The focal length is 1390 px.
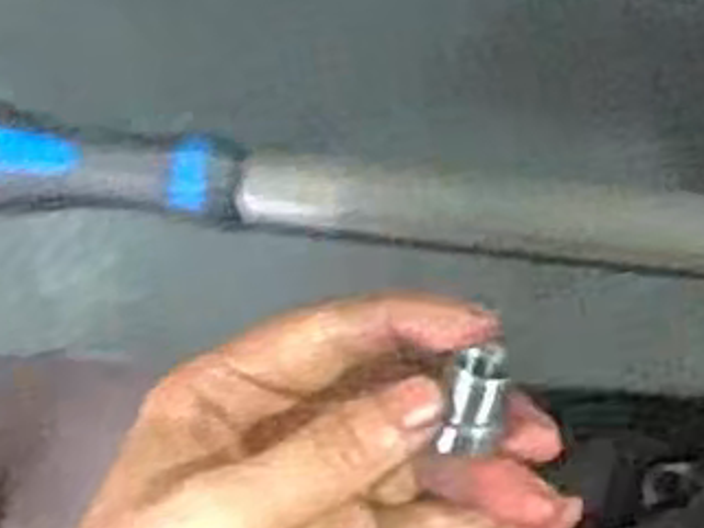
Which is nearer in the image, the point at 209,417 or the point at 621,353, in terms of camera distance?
the point at 209,417

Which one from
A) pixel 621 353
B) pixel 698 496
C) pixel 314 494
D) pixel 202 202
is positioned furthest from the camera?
pixel 621 353

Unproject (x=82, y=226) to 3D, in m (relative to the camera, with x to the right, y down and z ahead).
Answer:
(-0.081, -0.011, 0.433)

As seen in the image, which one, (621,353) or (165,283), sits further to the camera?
(621,353)

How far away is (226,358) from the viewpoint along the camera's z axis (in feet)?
1.11

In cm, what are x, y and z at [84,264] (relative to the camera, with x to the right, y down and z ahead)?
(-8.1, 0.0, 43.3)

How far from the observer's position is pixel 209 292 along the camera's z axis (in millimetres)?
439

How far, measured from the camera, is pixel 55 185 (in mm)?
412

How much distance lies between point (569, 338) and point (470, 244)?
217 millimetres

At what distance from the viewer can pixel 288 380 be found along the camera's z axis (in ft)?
1.09

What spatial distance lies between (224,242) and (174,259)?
0.058 ft

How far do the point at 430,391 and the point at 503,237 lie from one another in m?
0.10

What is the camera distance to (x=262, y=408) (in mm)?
338

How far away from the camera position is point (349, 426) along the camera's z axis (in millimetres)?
315

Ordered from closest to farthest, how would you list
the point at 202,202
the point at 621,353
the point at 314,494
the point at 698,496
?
the point at 314,494, the point at 202,202, the point at 698,496, the point at 621,353

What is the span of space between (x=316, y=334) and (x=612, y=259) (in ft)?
0.38

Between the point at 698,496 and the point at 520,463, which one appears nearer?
the point at 520,463

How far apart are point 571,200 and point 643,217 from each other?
0.02 m

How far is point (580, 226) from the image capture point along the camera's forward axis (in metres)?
0.41

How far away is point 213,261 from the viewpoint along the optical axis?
440mm

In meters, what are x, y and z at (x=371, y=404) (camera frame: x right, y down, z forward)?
(0.005, 0.032, 0.320)

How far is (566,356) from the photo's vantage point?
61.5 cm

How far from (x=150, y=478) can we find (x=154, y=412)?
0.063 feet
